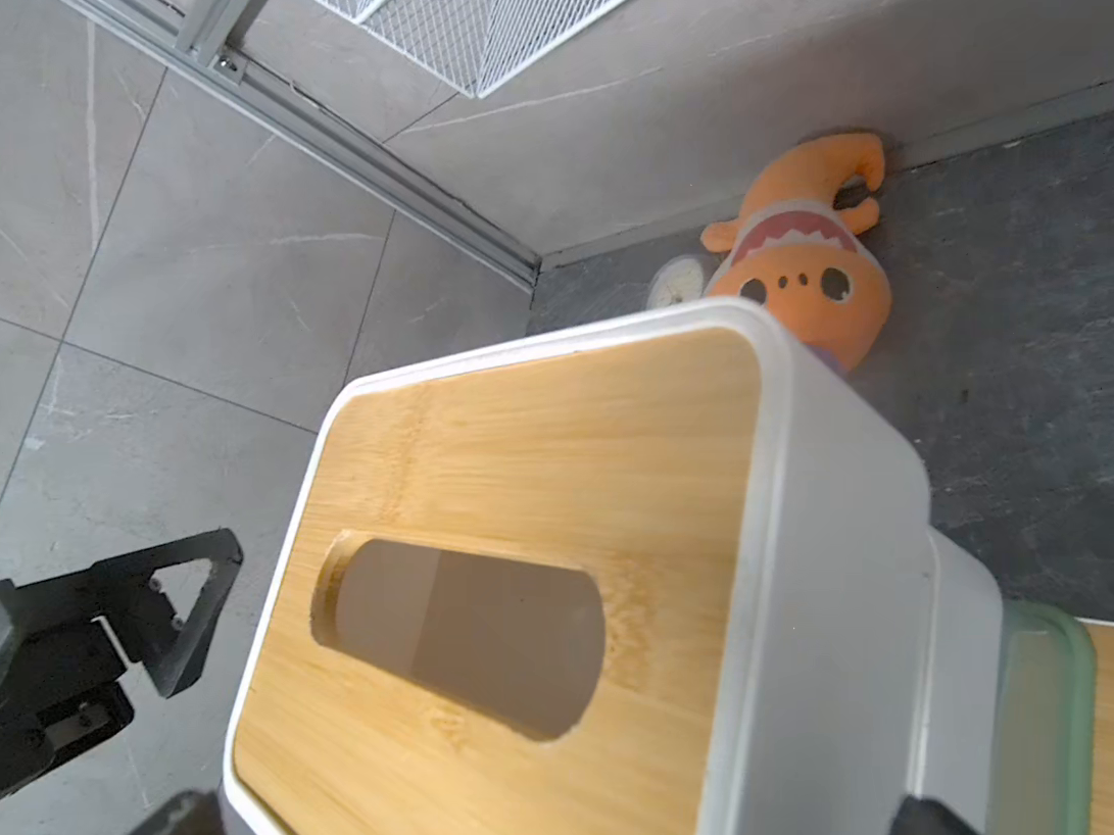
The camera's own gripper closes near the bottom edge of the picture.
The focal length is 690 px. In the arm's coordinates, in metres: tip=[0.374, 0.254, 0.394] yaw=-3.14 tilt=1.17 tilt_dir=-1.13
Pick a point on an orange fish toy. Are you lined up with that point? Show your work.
Orange fish toy: at (802, 266)
Where the gripper would land if lowered straight down: (630, 830)
Offset right in the image ≈ -0.058 m, ignoring height (the point only appears right of the landing spot because of the viewpoint)
Offset up in the image ≈ 0.315 m
Image right, in the arm's axes = (cos(yaw), sin(yaw)) = (cos(-3.14), sin(-3.14)) = (-1.000, -0.002)
Image up, in the arm's axes = (-sin(yaw), cos(yaw)) = (0.002, -1.000)
Move = offset right × image right + offset up × image up = -0.058 × (-1.000, -0.002) + 0.315 × (0.002, -1.000) = (0.059, -0.315) m
Goal = tip + move = (0.374, 0.254) + (0.059, -0.315) = (0.433, -0.061) m
Distance to move = √(0.059² + (-0.315)²) = 0.320 m
Lined up (within 0.02 m)? 0.320 ≥ 0.02, so no
